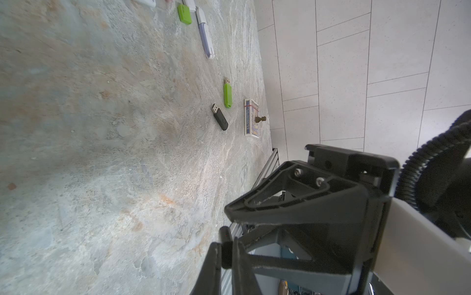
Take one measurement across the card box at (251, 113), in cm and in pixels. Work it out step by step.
True span ≈ 8.7 cm
Edges: (251, 99), (252, 135)
Apparent span = √((252 - 251)² + (135 - 99)²) = 36 px
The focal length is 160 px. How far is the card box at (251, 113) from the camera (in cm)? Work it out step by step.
Distance from the camera = focal length · true span / apparent span = 160 · 8.7 / 36 = 38.7 cm
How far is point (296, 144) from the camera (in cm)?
67.0
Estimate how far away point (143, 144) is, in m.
0.175
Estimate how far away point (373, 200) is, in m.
0.104
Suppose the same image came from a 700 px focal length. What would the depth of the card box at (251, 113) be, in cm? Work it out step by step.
Distance from the camera = focal length · true span / apparent span = 700 · 8.7 / 36 = 169.2 cm
